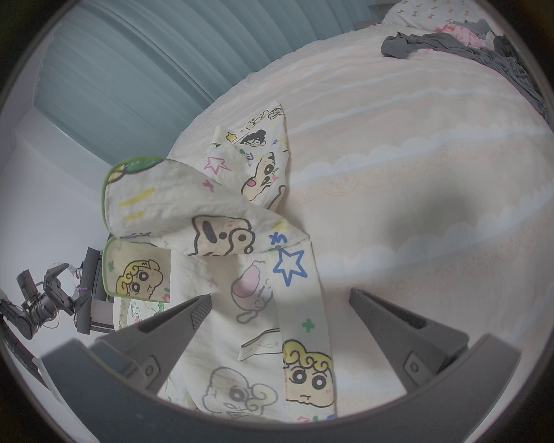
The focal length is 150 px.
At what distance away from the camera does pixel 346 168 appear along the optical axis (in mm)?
108

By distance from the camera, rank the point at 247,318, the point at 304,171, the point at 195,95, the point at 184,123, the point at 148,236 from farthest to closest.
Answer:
1. the point at 184,123
2. the point at 195,95
3. the point at 304,171
4. the point at 247,318
5. the point at 148,236

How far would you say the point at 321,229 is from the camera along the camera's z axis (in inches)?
3.97

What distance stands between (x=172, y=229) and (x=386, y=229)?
0.416 feet

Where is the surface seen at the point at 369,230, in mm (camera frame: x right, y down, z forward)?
(58, 5, 84)

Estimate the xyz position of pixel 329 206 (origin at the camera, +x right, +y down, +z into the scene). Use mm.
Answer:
(38, -11, 104)

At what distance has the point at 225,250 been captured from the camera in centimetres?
9.1

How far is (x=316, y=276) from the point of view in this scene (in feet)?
0.296

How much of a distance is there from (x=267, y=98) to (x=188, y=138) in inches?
21.48

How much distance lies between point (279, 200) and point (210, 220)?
0.205ft

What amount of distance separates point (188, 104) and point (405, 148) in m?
1.598

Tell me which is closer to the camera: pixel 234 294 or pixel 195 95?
pixel 234 294

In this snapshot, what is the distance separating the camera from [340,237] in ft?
0.301

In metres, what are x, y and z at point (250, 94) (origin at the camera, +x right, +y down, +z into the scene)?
(-0.081, -0.391, 0.370)

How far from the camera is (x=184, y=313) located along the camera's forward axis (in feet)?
0.198

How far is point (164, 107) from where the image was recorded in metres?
0.955

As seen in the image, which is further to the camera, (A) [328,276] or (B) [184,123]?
(B) [184,123]

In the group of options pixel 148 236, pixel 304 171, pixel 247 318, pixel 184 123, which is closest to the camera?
pixel 148 236

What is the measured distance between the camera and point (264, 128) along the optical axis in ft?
0.666

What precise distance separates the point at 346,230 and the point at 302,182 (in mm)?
56

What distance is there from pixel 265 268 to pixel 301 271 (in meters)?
0.029

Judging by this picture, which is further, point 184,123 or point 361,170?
point 184,123

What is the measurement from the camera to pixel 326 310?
0.079m
